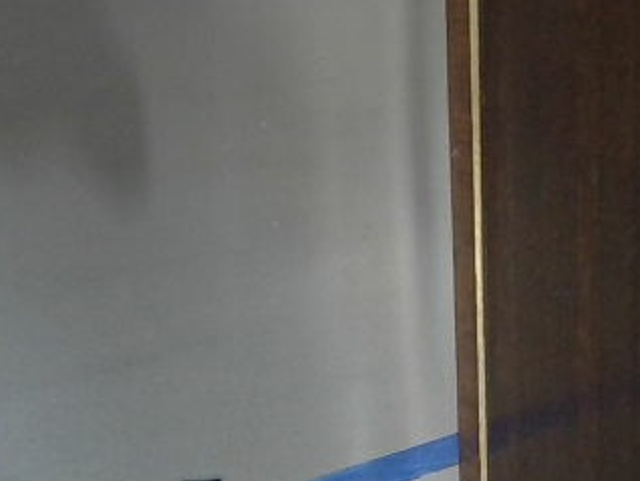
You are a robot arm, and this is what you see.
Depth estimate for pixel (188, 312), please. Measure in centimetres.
23.1 centimetres

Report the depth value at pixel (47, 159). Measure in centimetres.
20.9 centimetres

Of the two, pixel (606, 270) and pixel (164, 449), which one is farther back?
Pixel (164, 449)

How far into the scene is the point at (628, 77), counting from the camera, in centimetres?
18.4 centimetres

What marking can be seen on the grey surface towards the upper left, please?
A dark, blurry smudge or shadow

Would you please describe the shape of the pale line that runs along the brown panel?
It is long, thin and nearly straight, running from top to bottom.

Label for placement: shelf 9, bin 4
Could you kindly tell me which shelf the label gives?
The label gives shelf 9.

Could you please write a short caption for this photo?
A smooth grey surface meets a dark brown panel, with a blue strip near the bottom.

